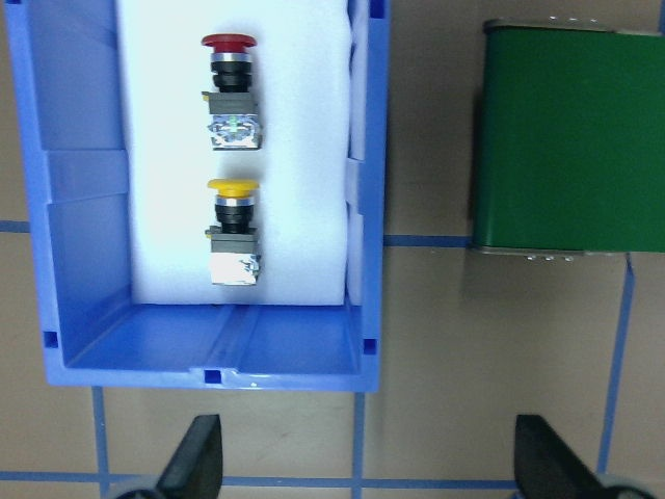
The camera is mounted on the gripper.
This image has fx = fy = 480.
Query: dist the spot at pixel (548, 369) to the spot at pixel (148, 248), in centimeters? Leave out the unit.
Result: 37.2
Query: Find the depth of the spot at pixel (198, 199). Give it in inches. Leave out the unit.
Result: 14.9
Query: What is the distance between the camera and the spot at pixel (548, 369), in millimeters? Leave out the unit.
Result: 452
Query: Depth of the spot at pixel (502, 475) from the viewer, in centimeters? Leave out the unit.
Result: 47.2
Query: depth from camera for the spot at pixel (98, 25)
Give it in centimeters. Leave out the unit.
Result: 32.6
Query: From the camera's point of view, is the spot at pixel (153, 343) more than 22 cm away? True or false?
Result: true
